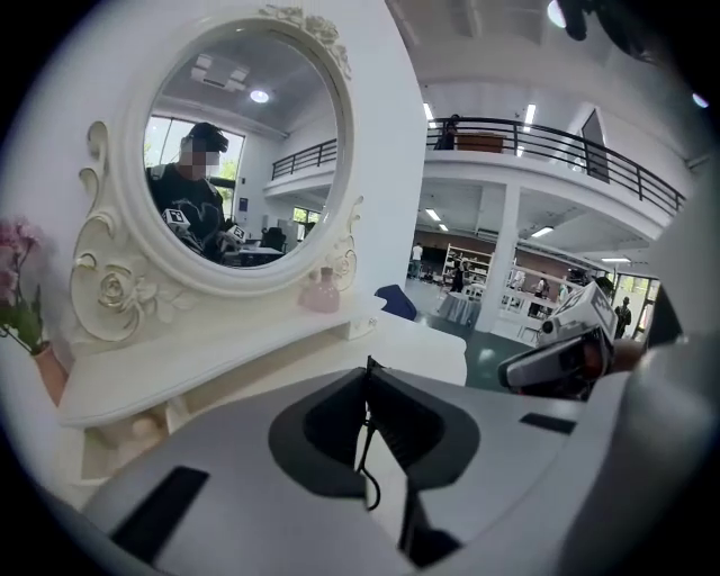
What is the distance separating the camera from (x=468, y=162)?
2.089 meters

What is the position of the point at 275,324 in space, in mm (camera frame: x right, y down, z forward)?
(-176, 75, 316)

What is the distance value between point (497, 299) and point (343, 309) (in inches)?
108.37

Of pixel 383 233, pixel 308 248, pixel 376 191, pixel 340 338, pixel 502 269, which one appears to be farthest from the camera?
pixel 502 269

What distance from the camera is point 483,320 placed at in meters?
2.360

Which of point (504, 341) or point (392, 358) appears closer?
point (392, 358)

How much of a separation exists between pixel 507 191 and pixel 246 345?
10.532 ft

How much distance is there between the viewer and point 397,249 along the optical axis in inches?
37.24

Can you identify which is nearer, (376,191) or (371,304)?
(371,304)

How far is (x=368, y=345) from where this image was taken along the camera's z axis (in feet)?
1.486

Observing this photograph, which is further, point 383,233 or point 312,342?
point 383,233

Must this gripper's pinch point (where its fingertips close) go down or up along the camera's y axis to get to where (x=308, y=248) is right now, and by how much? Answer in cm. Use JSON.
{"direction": "up", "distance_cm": 15.2}

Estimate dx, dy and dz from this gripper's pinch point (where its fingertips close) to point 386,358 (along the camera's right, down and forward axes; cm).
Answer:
(5.2, 12.7, 29.9)

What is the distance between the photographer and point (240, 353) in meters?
0.213

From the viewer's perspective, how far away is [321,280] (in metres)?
0.416

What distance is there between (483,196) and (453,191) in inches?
24.13

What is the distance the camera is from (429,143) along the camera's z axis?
2502 millimetres

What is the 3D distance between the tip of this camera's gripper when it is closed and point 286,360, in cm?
31.1

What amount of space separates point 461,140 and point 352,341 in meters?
3.748

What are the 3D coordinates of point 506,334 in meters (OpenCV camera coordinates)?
(2.554, 0.846, 2.432)

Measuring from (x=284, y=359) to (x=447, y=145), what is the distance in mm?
3778

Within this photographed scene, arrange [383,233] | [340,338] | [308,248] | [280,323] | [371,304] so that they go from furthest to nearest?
[383,233], [371,304], [340,338], [308,248], [280,323]

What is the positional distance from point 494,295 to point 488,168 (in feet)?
6.561

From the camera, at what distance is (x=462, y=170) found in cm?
219.8

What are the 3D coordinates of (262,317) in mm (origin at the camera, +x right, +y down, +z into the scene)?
(-215, 66, 333)

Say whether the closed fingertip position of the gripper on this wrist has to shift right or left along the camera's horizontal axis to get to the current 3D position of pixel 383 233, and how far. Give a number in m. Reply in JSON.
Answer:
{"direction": "right", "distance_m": 0.082}

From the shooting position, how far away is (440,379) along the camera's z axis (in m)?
0.350
